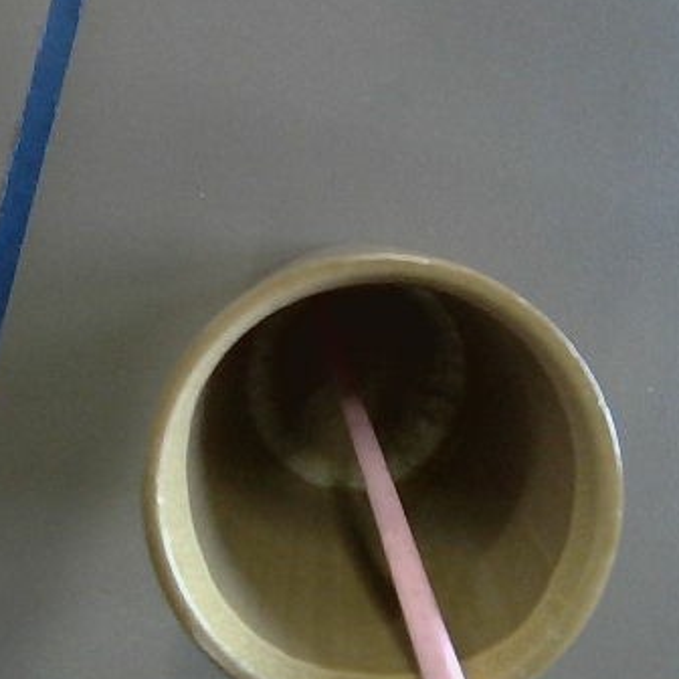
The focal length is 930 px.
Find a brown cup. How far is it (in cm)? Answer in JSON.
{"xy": [269, 593], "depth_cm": 19.9}
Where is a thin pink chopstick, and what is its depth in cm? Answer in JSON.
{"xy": [437, 659], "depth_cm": 15.8}
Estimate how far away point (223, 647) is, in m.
0.166
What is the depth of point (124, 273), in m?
0.293
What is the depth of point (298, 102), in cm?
28.6
